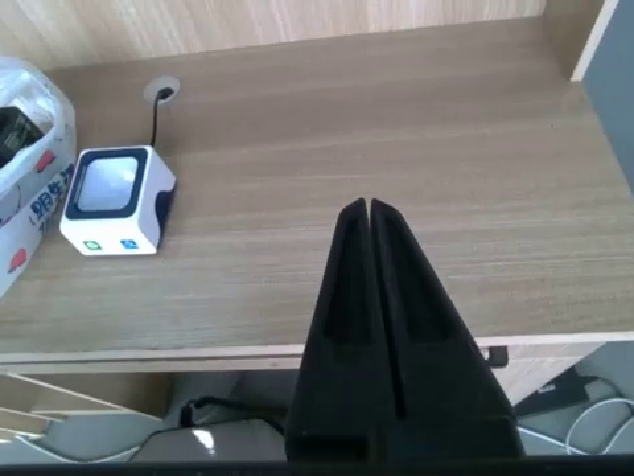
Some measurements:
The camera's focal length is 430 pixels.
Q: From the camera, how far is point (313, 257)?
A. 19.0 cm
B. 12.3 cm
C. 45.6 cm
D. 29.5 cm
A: C
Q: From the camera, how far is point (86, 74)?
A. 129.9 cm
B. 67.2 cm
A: B
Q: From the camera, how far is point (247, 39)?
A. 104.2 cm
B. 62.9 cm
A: B
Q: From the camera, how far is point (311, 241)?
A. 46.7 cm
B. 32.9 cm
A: A
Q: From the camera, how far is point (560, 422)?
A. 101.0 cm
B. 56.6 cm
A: A
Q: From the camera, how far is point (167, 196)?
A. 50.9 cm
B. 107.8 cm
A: A
